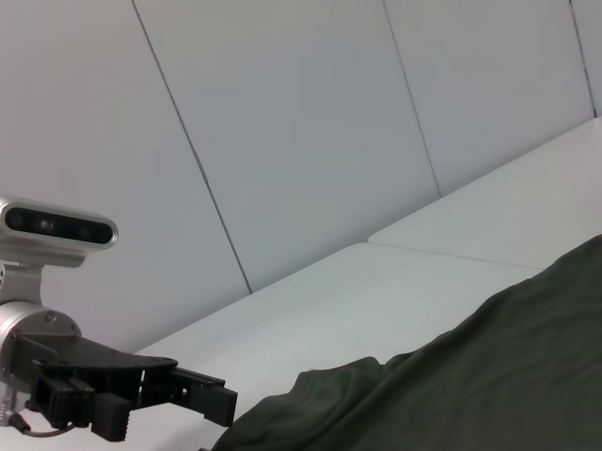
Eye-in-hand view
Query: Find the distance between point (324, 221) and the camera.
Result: 950 millimetres
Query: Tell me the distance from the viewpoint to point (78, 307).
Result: 801 millimetres
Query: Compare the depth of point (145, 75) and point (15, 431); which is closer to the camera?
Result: point (15, 431)
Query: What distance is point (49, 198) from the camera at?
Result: 773 millimetres
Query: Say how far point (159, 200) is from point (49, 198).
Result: 144 millimetres
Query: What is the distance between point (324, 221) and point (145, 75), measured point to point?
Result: 356 millimetres
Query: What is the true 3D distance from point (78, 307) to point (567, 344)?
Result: 631 millimetres
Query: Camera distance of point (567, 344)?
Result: 440 millimetres
